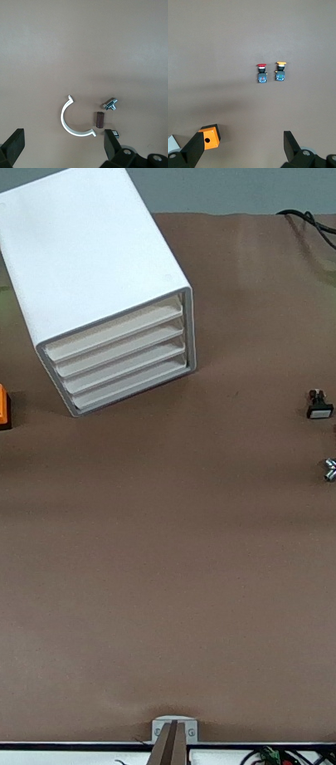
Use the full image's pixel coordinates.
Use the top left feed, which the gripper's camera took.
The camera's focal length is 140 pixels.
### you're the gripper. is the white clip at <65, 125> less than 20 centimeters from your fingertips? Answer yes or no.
no

